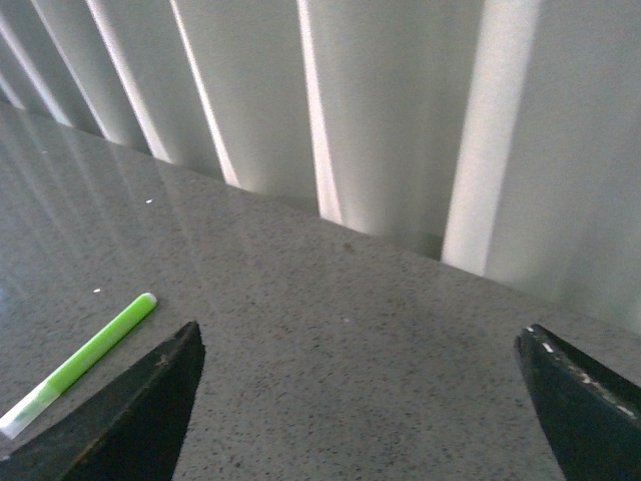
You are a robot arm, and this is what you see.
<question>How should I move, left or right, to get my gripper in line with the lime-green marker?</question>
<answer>left</answer>
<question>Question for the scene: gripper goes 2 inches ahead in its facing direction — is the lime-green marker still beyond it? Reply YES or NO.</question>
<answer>YES</answer>
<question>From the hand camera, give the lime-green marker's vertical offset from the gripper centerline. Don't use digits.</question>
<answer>down seven inches</answer>
